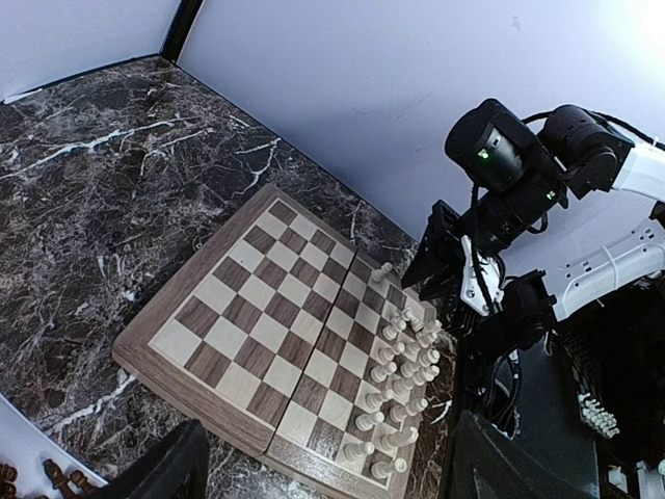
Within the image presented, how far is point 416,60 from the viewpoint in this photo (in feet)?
1.667

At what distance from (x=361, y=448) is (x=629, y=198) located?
0.657m

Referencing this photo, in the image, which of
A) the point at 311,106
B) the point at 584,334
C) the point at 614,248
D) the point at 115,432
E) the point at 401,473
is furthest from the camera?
the point at 584,334

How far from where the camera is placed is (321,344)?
338mm

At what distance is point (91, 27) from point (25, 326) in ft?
1.486

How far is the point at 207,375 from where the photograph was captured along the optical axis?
0.258 meters

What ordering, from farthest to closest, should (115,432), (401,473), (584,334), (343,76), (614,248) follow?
(584,334) > (343,76) > (614,248) > (401,473) > (115,432)

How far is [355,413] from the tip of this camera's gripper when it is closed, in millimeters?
238

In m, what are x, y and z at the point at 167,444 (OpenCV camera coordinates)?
(-0.039, 0.048, 0.074)

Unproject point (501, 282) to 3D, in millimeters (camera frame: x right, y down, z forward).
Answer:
(177, 31, 325)

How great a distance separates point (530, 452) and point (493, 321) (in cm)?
22.9

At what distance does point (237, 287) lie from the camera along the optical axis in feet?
1.071

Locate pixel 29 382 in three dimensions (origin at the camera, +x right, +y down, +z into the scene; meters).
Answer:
(-0.221, 0.098, 0.191)

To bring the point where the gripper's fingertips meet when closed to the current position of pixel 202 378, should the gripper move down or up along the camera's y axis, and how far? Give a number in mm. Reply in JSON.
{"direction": "down", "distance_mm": 45}

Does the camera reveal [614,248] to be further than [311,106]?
No

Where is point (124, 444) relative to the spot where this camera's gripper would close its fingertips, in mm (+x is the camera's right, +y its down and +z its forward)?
(-151, 89, 117)

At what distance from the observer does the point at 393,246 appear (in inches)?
22.12

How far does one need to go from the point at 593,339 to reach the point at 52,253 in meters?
1.059

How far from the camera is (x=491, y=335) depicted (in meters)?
0.470

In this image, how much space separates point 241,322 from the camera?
30.6 centimetres

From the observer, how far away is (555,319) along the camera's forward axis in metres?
0.397

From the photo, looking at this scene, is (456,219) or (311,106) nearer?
(456,219)

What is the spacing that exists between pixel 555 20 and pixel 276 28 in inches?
18.52

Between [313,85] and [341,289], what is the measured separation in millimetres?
384

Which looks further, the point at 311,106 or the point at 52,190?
the point at 311,106

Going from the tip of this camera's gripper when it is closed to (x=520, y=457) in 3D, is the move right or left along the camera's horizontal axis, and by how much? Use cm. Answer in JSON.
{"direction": "right", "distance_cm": 4.2}

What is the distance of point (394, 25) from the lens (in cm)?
48.7
